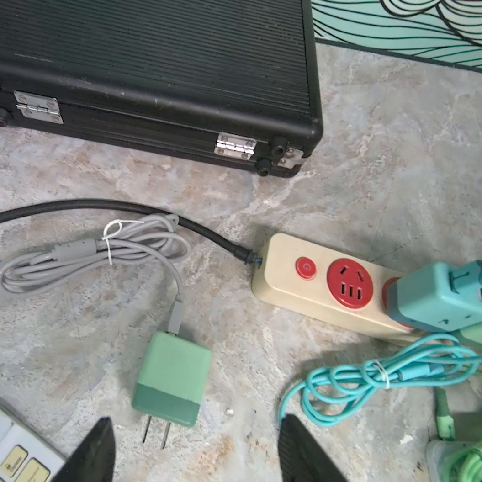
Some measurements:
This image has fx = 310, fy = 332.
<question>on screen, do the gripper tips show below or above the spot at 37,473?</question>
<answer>Above</answer>
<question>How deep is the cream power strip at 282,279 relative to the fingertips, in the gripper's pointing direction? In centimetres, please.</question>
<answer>13.4</answer>
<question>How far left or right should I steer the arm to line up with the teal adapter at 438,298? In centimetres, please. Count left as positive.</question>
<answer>-14.8</answer>
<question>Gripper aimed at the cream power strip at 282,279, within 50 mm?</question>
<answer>No</answer>
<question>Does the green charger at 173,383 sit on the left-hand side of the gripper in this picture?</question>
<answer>Yes</answer>
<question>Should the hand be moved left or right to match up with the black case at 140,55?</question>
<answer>left</answer>
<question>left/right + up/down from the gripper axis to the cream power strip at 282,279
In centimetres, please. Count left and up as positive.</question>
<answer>[-6.3, -3.4]</answer>
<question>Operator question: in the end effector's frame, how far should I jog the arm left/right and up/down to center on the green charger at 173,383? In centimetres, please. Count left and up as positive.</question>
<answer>[1.5, -6.7]</answer>
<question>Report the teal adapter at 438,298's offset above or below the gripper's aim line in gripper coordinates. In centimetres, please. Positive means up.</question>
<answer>-2.1</answer>
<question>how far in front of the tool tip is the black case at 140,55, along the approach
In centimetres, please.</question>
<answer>22.8</answer>
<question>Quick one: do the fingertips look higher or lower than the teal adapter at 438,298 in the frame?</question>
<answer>Lower</answer>
